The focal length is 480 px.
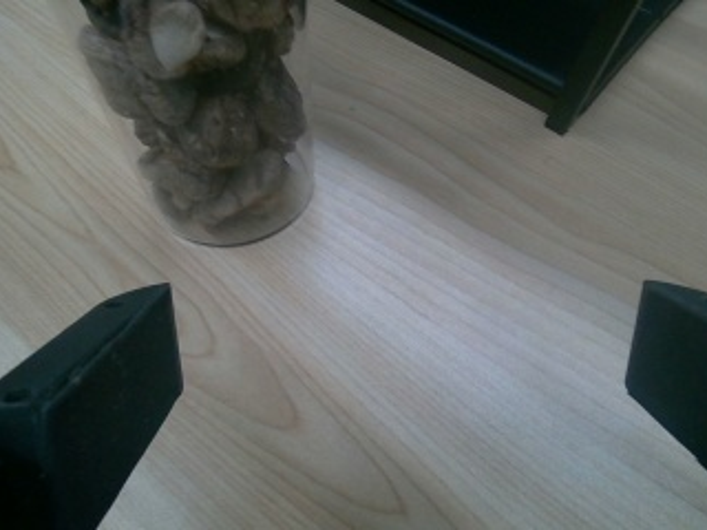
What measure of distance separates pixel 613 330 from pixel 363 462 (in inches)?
3.66

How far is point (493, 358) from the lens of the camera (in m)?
0.15

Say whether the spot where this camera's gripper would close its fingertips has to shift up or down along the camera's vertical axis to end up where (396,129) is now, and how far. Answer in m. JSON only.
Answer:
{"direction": "up", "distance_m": 0.064}

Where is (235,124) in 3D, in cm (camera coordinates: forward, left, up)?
(12.9, 3.2, 3.8)

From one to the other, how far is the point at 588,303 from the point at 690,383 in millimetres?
90

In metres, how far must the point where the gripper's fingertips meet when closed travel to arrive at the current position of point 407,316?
0.05

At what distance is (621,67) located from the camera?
23.2cm

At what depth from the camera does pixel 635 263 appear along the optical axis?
0.17 metres

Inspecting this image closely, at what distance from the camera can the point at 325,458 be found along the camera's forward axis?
0.436 feet

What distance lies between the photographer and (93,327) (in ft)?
0.24

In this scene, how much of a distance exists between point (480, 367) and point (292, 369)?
0.06 meters

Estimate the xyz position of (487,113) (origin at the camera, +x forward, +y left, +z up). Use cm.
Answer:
(20.9, -5.8, 6.6)

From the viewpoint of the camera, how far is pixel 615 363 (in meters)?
0.15

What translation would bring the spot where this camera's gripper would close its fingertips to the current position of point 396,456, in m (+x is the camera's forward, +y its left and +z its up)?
(0.022, -0.002, -0.047)

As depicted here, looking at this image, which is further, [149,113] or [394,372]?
[394,372]

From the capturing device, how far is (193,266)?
162 mm

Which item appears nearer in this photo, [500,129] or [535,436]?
[535,436]

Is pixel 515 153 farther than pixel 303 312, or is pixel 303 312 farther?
pixel 515 153

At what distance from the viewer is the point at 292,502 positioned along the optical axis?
127 mm

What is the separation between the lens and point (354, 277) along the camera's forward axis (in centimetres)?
16.3

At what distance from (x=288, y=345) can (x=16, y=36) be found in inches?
7.98

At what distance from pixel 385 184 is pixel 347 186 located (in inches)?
0.57

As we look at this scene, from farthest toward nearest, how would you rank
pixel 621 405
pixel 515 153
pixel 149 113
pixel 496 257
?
pixel 515 153 > pixel 496 257 > pixel 621 405 > pixel 149 113

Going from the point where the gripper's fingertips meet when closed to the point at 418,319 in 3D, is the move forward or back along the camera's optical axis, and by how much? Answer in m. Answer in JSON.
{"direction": "forward", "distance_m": 0.044}

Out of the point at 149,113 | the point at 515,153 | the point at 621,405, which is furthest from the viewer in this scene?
the point at 515,153

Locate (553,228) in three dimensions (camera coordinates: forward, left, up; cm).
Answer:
(17.8, -7.5, 1.4)

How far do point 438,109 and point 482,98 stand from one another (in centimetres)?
2.2
